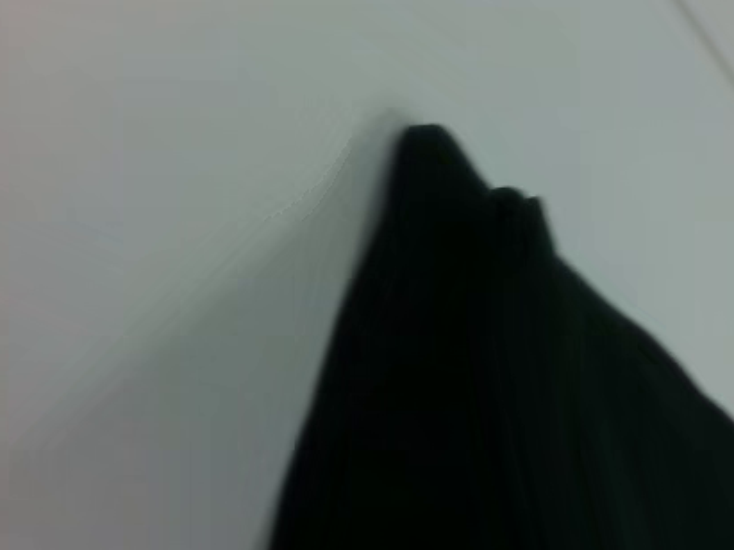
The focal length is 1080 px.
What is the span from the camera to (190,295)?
226 mm

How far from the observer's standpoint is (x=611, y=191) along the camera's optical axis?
34.6 centimetres

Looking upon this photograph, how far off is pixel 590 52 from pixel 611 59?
11 mm

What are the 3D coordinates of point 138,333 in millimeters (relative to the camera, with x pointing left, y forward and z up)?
(46, 216, -12)

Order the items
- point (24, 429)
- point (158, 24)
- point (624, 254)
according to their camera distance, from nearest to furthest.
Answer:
point (24, 429) → point (158, 24) → point (624, 254)

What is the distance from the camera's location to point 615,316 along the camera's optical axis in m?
0.328

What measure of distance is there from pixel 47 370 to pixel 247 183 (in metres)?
0.067

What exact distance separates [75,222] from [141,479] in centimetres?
5.2

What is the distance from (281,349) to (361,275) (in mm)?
34

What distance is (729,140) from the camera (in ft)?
1.335

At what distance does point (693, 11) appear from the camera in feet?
1.332

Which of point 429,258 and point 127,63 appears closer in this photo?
point 127,63

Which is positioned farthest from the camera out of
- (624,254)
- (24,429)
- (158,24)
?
(624,254)

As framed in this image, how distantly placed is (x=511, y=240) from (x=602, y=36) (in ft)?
0.360

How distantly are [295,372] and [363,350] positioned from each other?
0.082 feet

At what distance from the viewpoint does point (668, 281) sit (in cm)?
35.9

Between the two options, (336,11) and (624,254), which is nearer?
(336,11)

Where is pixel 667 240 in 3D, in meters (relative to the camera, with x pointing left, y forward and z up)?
(-0.099, 0.364, 0.011)

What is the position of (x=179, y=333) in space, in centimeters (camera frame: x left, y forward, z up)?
(3.9, 22.3, -1.2)

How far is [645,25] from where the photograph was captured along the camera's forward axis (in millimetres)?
382

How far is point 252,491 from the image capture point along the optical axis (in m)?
0.227

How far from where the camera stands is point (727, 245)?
1.283 feet

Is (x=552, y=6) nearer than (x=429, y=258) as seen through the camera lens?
No
